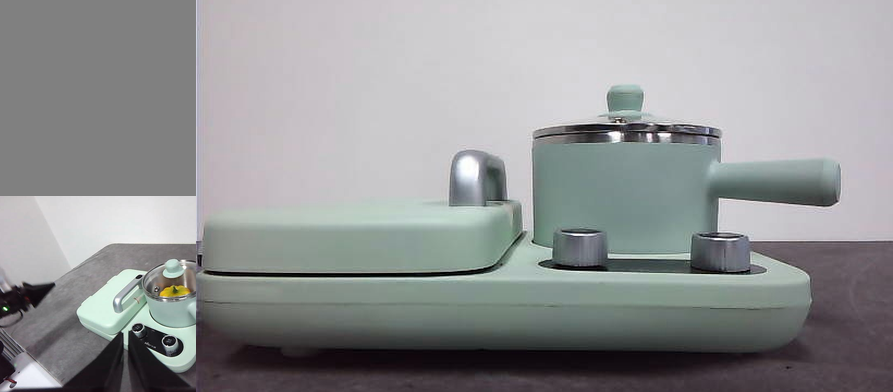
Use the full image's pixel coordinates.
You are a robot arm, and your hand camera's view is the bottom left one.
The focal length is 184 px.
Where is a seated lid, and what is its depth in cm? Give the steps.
Location: (175, 274)
Endpoints: (176, 259), (176, 301)
Size in pixels = 301 - 259 = 42 px
Real size: about 9.3 cm
Distance = focal length * real size / size in pixels = 184 * 9.3 / 42 = 40.7 cm
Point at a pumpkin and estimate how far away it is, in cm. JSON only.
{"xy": [174, 291], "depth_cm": 44.1}
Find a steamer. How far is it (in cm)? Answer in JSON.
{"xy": [177, 306], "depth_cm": 38.9}
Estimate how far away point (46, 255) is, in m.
1.593
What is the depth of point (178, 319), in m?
0.411
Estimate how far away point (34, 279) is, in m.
1.565
